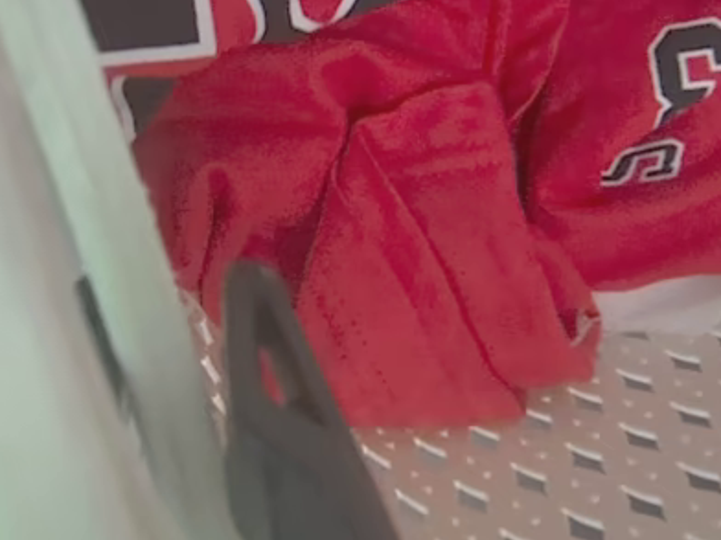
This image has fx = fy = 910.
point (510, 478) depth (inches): 9
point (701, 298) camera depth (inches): 10
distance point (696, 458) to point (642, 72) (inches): 4
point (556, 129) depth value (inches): 9
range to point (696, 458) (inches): 9
